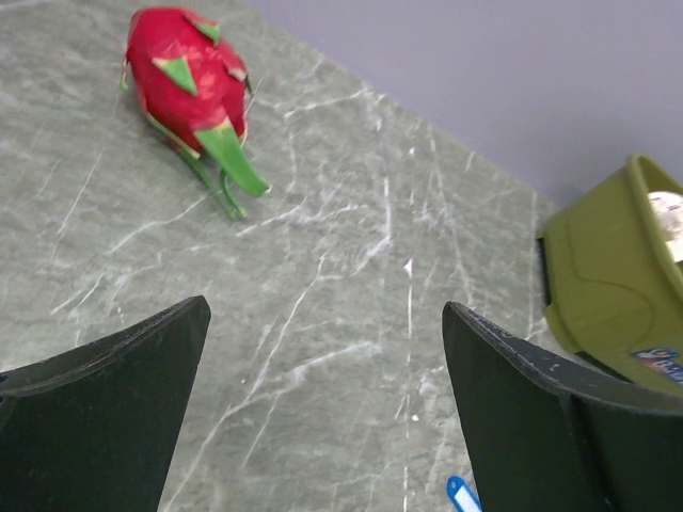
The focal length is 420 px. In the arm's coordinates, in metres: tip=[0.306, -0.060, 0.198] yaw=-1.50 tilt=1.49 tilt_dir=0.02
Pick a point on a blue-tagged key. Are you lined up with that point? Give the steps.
Blue-tagged key: pixel (461, 495)
Spot straight below the gripper: (185, 415)
Offset right in the picture ≈ 0.246 m
Offset up in the picture ≈ -0.035 m
Picture right, in the arm's axes = (cos(yaw), sin(yaw)) = (cos(-1.50), sin(-1.50)) = (0.071, -0.997)
Picture up, in the arm's axes = (-sin(yaw), cos(yaw)) = (0.997, 0.071)
Move = offset right × picture right + offset up × picture up = 0.246 × (0.071, -0.997) + (-0.035) × (0.997, 0.071) = (-0.017, -0.248) m
Target = tip + move = (0.306, -0.060) + (-0.017, -0.248) = (0.289, -0.308) m
Distance to move = √((-0.017)² + (-0.248)²) = 0.249 m
Lined up (within 0.02 m)? 0.249 ≥ 0.02, so no
